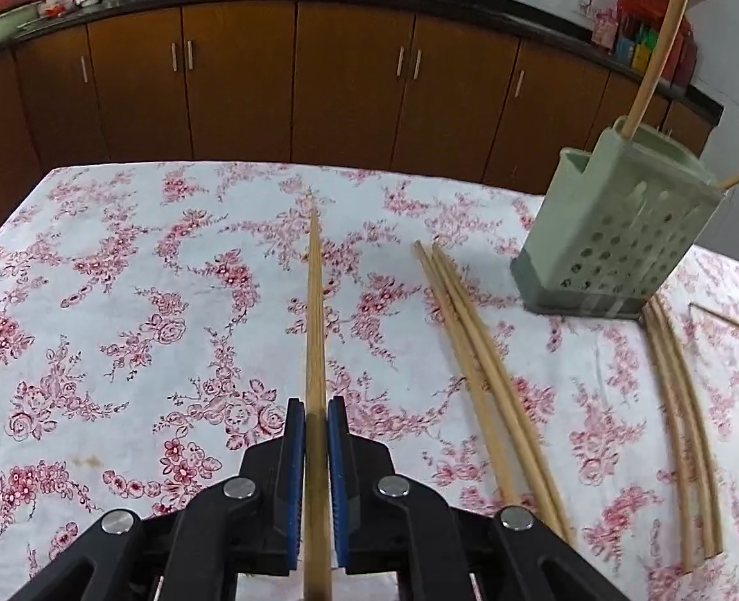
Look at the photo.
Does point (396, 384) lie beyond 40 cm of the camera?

no

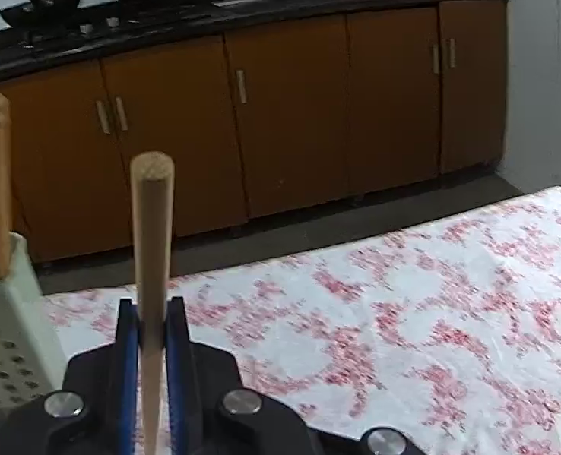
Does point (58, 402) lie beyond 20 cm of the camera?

no

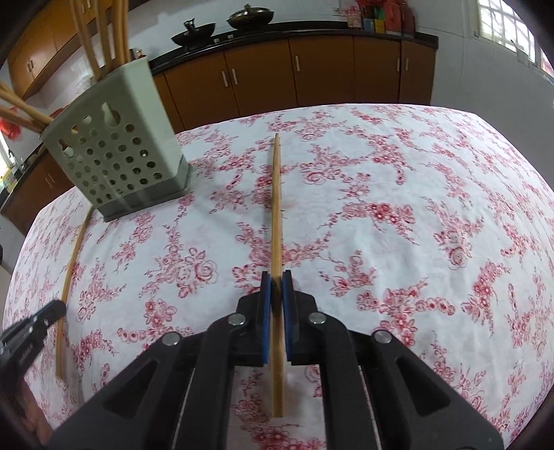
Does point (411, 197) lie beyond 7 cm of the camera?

yes

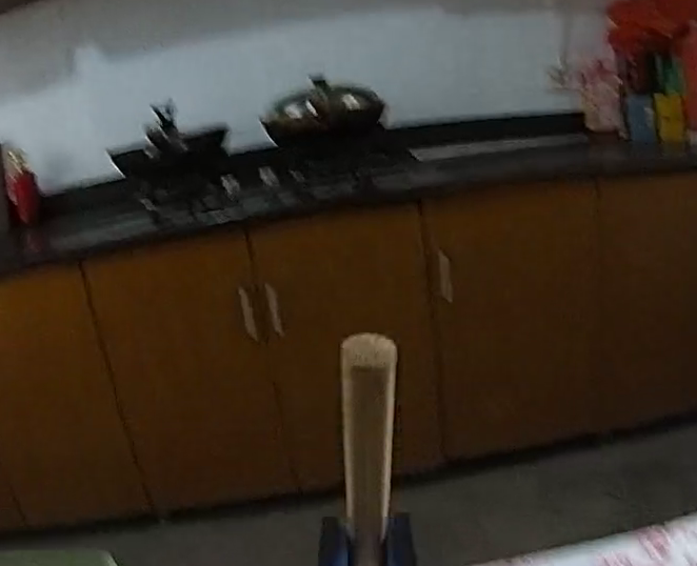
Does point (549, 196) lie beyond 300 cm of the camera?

no

